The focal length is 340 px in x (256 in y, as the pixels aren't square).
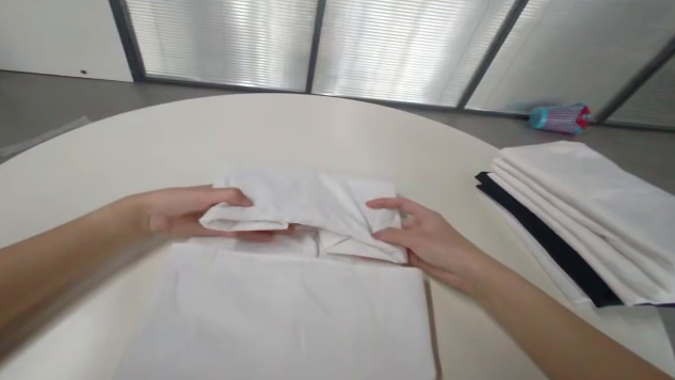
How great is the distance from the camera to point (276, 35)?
4193 millimetres

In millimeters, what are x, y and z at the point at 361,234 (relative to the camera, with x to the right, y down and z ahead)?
(25, 61, 375)

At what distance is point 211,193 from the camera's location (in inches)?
13.26

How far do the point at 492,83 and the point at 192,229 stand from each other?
255.7 centimetres

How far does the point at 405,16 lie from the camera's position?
19.488 feet

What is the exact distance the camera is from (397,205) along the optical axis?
39.8cm

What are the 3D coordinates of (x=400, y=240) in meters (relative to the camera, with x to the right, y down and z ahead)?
(0.064, 0.066, 0.360)

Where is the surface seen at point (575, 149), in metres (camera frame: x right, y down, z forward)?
(0.312, -0.071, 0.445)

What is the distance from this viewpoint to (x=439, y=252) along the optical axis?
33.4 cm

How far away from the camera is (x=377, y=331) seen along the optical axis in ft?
1.021

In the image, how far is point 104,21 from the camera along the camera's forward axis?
1694mm

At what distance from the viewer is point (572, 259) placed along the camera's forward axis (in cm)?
38.5

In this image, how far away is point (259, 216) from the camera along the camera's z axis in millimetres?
344
